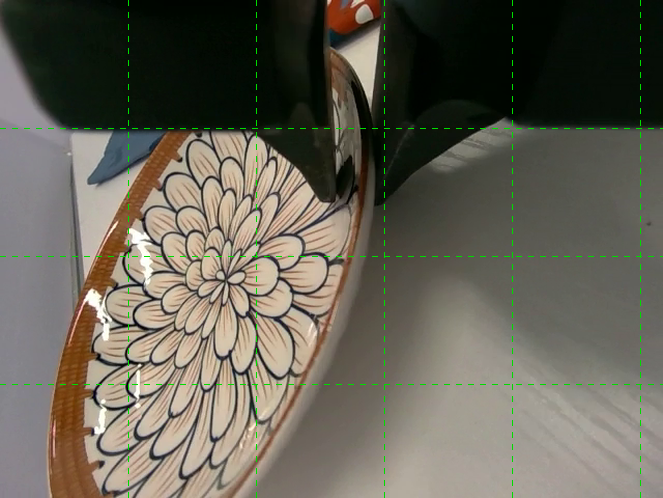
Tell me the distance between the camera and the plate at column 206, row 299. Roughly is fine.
19cm.
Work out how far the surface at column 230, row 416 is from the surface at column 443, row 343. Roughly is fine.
9cm.
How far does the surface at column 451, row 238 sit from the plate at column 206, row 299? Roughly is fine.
12cm.
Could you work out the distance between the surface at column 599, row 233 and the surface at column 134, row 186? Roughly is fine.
24cm.
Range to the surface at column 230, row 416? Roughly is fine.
15cm.
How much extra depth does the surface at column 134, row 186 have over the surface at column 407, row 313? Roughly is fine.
12cm.
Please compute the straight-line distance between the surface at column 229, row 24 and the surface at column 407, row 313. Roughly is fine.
10cm.
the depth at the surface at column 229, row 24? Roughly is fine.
3cm.
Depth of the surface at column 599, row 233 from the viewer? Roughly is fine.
9cm.
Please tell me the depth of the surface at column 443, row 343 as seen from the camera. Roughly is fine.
11cm.
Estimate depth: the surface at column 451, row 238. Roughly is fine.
12cm.
